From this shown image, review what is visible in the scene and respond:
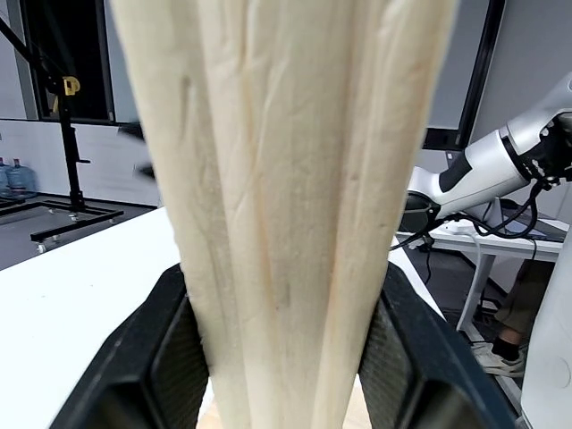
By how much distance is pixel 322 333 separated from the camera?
66 mm

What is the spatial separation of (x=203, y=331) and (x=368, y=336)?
4.2 cm

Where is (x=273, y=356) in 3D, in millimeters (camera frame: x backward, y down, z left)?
(-70, 32, 3)

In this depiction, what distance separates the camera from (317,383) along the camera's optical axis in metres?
0.076

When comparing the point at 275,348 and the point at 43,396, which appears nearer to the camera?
the point at 275,348

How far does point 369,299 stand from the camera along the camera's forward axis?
62mm

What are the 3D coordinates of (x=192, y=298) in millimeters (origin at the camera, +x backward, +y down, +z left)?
(-64, 15, 22)

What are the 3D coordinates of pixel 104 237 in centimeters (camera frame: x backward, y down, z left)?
(-58.8, 0.8, 39.3)

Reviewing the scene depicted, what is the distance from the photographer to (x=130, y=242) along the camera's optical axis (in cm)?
57.3

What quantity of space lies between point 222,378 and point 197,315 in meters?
0.024

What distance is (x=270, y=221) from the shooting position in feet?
0.178

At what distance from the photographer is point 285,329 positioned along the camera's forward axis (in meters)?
0.065

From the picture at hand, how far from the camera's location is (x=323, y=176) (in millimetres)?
52

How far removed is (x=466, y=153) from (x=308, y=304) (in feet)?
1.189

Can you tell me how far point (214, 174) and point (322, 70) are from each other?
2.6 centimetres

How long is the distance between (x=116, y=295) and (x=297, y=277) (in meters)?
0.429

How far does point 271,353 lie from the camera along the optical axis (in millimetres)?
69

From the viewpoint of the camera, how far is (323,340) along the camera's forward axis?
0.067 m

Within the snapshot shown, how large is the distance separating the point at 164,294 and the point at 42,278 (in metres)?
0.504

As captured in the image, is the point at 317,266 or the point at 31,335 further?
the point at 31,335

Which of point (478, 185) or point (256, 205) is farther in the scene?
point (478, 185)
